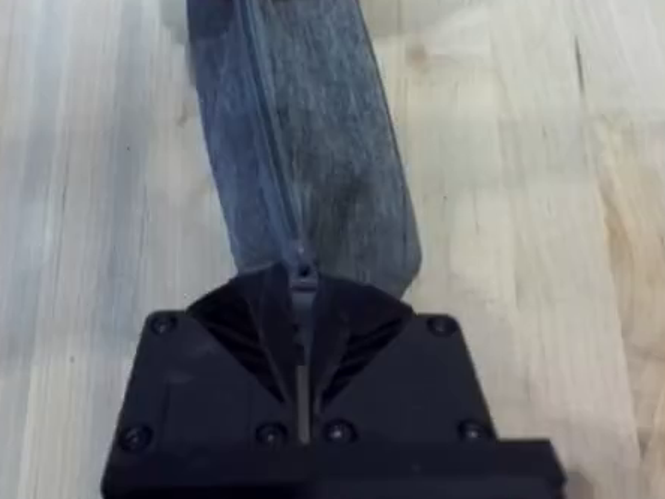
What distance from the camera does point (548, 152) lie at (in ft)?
0.930

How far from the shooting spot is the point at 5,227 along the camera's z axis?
0.909 feet

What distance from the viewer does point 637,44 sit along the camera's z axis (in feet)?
0.974

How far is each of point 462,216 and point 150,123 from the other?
0.561ft

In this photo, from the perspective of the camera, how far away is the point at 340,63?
0.768 feet

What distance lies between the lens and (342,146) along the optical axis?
0.732 feet

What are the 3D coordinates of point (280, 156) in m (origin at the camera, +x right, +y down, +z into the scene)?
(-0.020, -0.035, 0.207)

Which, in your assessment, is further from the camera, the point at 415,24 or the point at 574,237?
the point at 415,24

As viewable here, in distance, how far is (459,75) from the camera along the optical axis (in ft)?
0.964

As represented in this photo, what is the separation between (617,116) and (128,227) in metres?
0.257

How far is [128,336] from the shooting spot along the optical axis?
26.4 centimetres

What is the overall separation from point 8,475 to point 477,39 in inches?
12.65

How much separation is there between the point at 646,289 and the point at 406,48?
0.556ft

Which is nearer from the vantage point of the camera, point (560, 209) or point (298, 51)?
point (298, 51)

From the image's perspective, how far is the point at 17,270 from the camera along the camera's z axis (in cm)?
27.2

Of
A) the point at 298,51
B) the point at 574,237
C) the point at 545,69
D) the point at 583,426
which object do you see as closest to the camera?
the point at 298,51

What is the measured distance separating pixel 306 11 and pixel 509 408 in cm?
19.7

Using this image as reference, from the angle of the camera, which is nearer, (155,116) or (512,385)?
(512,385)

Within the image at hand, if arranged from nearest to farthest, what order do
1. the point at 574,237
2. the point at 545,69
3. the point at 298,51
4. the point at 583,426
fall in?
the point at 298,51
the point at 583,426
the point at 574,237
the point at 545,69

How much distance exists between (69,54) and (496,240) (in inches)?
9.98

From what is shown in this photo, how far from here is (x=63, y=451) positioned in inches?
9.90

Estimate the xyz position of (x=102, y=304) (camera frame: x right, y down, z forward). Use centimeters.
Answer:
(-11.5, 2.8, 26.7)

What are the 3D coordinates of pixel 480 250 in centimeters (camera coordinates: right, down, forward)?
(7.1, 0.1, 27.2)
